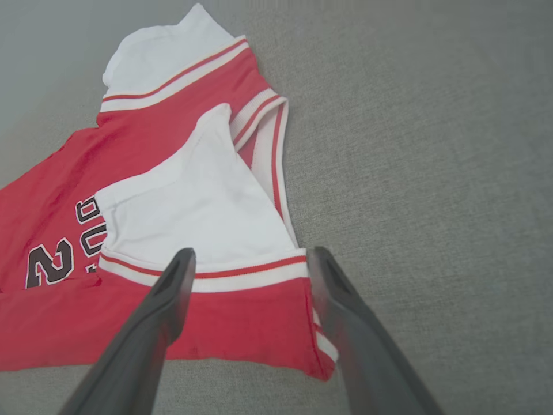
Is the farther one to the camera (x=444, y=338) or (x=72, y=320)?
(x=72, y=320)

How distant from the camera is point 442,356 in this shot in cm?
11.4

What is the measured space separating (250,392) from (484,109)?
0.172 m

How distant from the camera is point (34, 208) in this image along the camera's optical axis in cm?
27.1

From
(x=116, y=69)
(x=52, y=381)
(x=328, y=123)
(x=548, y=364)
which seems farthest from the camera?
(x=116, y=69)

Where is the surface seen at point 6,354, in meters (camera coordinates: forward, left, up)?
(0.218, 0.236, -0.130)

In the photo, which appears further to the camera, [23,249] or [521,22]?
[23,249]

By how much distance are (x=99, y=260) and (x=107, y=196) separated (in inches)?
1.98

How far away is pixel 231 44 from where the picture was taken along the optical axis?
218mm

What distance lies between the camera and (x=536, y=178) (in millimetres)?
115

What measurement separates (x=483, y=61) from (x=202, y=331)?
7.72 inches

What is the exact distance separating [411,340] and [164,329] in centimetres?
9.8

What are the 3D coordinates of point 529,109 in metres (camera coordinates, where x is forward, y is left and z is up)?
(0.123, -0.104, 0.041)

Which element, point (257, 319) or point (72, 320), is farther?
point (72, 320)

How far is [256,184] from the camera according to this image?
0.158 meters

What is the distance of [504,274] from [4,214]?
1.516 feet

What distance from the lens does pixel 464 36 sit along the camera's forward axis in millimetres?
146

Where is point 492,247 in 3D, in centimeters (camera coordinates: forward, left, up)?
(11.5, -8.3, -1.5)

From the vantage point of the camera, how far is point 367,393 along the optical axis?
63 mm

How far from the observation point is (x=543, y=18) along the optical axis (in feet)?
0.433

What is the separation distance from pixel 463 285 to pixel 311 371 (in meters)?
0.073

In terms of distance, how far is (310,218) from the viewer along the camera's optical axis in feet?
0.494

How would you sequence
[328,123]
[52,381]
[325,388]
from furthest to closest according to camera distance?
[52,381] → [328,123] → [325,388]
